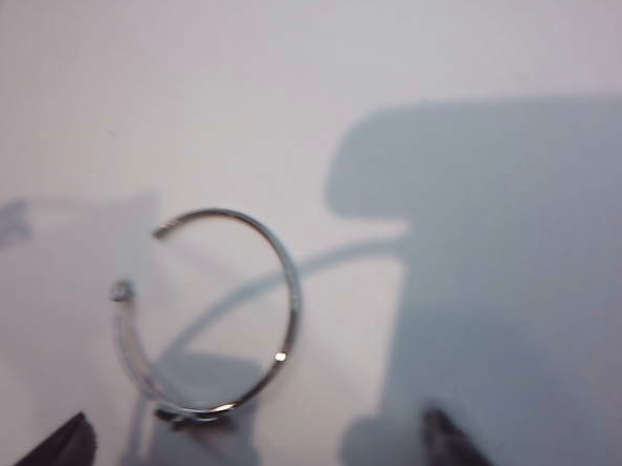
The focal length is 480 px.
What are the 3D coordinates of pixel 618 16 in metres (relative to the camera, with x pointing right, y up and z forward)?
(0.066, 0.047, 0.103)

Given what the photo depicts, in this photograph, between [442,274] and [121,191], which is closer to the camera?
[442,274]

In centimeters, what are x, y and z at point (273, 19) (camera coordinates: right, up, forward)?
(-1.1, 6.0, 13.4)

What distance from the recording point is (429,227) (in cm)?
11.3

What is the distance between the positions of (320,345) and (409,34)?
81 mm

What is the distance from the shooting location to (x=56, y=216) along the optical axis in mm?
156

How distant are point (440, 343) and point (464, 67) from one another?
6.5 cm

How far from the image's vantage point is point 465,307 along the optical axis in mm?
108

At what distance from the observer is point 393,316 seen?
0.374 feet

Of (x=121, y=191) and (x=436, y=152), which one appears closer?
(x=436, y=152)

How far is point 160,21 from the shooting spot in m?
0.15

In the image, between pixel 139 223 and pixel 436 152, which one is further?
pixel 139 223

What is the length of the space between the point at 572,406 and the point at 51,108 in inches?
6.78

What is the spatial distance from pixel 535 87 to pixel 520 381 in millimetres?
64

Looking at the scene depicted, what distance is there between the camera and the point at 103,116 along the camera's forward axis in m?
0.15

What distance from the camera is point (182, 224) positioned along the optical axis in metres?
0.14

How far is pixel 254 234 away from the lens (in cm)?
12.9

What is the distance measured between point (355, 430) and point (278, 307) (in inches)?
1.38

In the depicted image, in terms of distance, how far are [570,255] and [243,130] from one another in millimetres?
87

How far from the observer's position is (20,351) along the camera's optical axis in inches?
6.12

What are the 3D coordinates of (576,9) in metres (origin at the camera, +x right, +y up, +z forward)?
(0.059, 0.049, 0.106)
